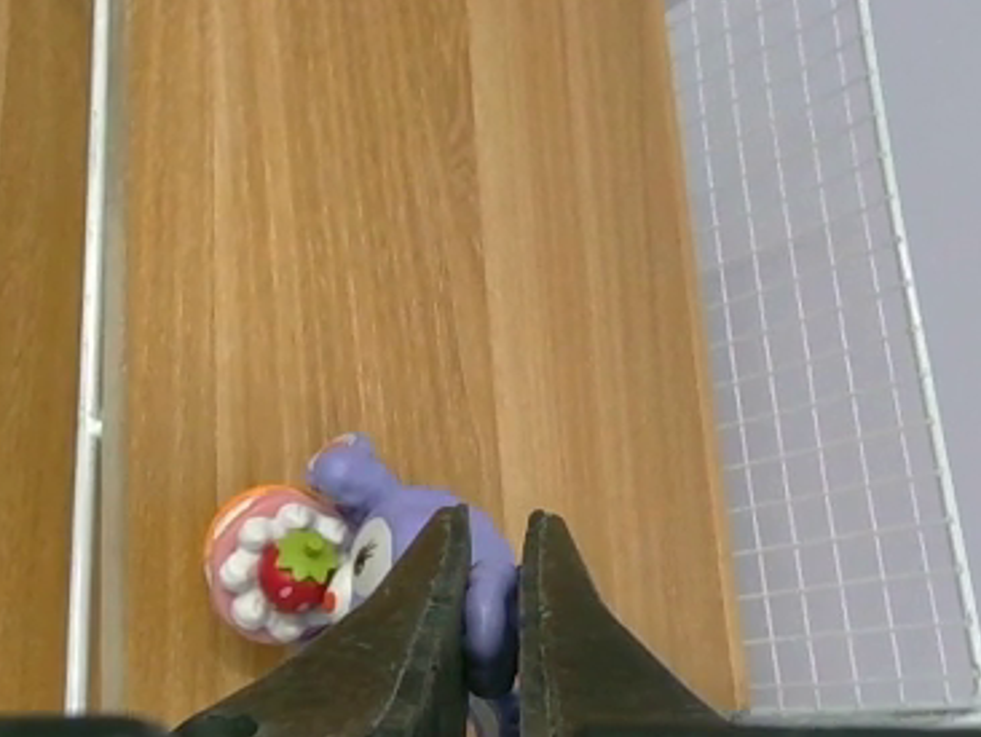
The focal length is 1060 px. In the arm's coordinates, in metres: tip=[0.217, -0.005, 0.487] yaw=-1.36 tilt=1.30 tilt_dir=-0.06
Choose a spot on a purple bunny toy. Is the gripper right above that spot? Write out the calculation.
Purple bunny toy: pixel (363, 494)
Spot straight below the gripper: (327, 569)
Gap right in the picture ≈ 0.003 m
Gap up in the picture ≈ 0.013 m
Picture right, in the arm's axes = (cos(yaw), sin(yaw)) = (cos(-1.36), sin(-1.36)) = (0.209, -0.978)
Picture up, in the arm's axes = (-sin(yaw), cos(yaw)) = (0.978, 0.209)
Move = gap right × picture right + gap up × picture up = 0.003 × (0.209, -0.978) + 0.013 × (0.978, 0.209) = (0.013, 0.000) m
New position = tip + move = (0.217, -0.005) + (0.013, 0.000) = (0.230, -0.005) m
Length of the move = √(0.013² + 0.000²) = 0.013 m
Lined up (within 0.02 m)? 0.013 < 0.02, so yes
